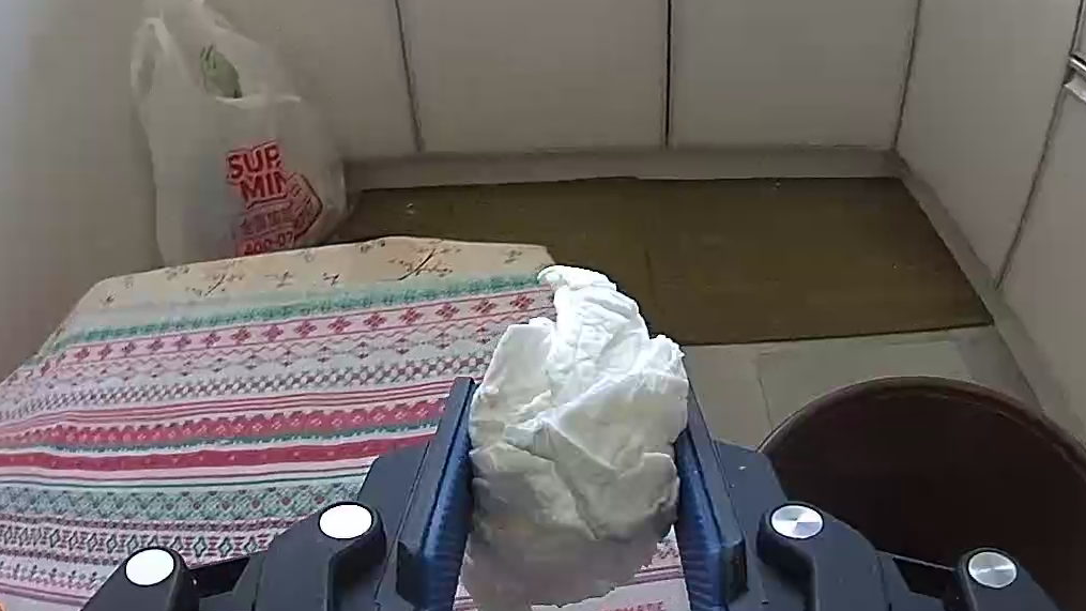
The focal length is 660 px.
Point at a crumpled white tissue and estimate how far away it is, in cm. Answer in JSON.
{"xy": [577, 438], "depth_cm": 9.4}
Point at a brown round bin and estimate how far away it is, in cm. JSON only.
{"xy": [1069, 491], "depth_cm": 31.1}
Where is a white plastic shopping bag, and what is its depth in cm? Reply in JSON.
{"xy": [234, 157], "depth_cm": 85.2}
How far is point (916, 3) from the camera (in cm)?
91.0
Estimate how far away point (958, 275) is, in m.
0.907
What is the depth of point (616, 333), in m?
0.108
